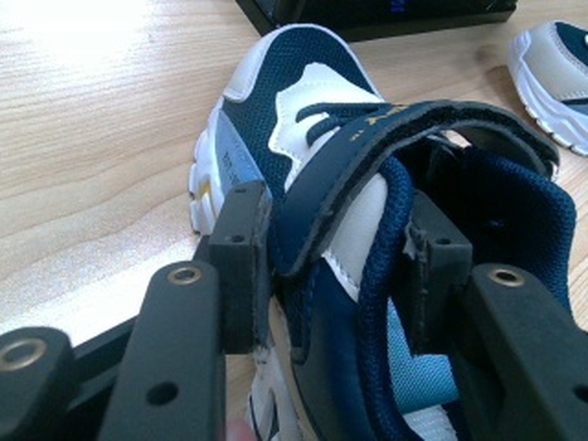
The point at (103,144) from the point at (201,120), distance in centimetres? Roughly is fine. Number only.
5
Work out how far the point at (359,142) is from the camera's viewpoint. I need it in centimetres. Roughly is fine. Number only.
8
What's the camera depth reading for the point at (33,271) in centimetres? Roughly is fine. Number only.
14
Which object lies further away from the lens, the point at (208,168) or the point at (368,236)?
point at (208,168)
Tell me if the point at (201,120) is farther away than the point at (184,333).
yes
